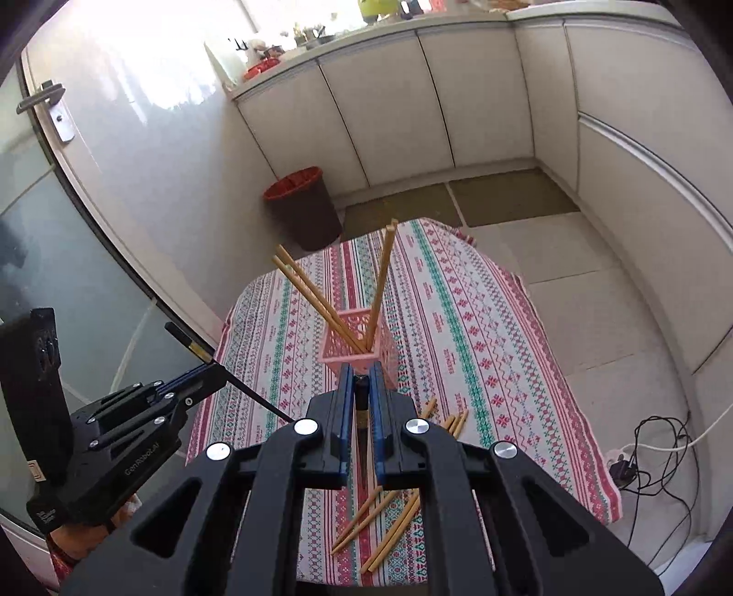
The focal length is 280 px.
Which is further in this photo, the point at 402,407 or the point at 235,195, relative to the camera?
the point at 235,195

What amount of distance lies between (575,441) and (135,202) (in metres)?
0.915

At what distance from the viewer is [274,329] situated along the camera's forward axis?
1.787 feet

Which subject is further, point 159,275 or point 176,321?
point 176,321

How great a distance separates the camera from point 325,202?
1.070 m

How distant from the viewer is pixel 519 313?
0.378 metres

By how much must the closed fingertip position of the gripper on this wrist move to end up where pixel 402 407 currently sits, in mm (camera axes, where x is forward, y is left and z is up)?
(-35, -13, 0)

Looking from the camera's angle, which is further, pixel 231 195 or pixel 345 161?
pixel 345 161

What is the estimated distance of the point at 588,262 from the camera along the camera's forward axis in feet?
2.162

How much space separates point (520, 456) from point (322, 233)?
1.136 m

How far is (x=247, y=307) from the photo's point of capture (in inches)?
24.69

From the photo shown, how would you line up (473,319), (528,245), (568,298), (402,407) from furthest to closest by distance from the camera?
(528,245) > (568,298) > (473,319) > (402,407)

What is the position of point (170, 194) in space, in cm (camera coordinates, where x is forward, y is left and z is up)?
(59.5, 51.9, 29.5)

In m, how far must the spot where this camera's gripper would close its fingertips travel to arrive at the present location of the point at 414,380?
0.267

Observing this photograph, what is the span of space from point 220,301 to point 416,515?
2.420 ft

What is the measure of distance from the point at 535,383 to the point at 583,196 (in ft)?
2.684

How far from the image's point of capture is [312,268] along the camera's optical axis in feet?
2.041

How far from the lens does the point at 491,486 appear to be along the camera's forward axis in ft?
0.202

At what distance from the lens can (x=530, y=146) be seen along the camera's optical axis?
95.5 centimetres

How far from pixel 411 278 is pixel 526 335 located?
23.1 cm

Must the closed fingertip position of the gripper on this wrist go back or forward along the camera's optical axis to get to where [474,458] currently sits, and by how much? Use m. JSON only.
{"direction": "back", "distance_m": 0.059}

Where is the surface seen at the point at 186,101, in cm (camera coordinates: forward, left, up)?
(62.2, 58.6, 67.4)

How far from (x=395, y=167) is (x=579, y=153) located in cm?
77.8

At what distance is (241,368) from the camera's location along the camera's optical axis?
505 millimetres

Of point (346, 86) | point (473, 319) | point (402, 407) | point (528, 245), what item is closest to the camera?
point (402, 407)

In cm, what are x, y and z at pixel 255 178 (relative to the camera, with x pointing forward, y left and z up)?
(102.7, 43.8, 51.4)

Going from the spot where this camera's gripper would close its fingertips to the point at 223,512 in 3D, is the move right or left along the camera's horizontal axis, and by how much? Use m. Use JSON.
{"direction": "left", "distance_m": 0.037}
